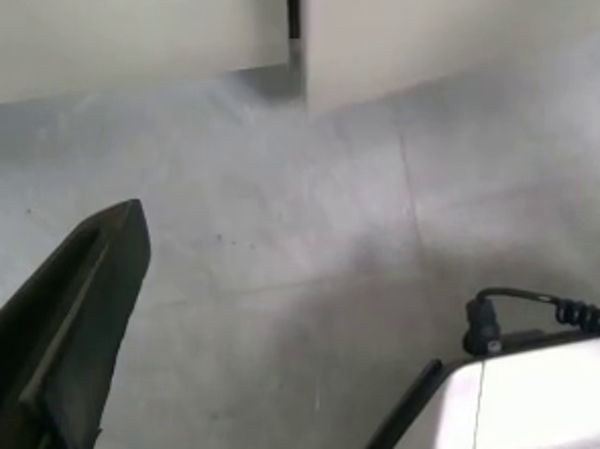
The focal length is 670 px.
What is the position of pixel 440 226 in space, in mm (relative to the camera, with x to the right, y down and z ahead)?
(168, 2, 788)

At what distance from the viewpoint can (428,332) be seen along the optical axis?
2.507 ft

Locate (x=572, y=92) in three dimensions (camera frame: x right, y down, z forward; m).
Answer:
(0.341, -0.166, 0.816)

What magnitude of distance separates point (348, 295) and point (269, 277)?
0.311ft

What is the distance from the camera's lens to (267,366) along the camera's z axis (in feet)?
2.491

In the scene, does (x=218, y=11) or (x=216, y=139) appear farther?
(x=216, y=139)

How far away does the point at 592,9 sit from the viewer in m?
0.664

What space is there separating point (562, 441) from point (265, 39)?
1.477 feet

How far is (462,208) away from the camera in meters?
0.792

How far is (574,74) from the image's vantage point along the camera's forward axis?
0.819 m

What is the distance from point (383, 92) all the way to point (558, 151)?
229 millimetres

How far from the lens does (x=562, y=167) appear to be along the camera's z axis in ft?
2.622

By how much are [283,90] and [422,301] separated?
0.998 feet

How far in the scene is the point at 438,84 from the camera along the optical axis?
0.819 meters

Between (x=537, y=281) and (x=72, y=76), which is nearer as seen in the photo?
(x=72, y=76)

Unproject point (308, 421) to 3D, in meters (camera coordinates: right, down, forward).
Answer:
(0.009, 0.224, 0.748)

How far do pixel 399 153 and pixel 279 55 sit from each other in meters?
0.200

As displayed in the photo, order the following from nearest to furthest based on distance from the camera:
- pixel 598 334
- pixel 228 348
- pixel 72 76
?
1. pixel 598 334
2. pixel 72 76
3. pixel 228 348

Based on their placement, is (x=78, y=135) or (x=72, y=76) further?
(x=78, y=135)

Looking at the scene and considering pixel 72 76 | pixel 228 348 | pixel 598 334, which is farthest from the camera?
pixel 228 348

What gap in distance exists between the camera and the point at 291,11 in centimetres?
63.2

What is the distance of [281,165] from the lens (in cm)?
80.2

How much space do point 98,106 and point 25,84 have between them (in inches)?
5.80
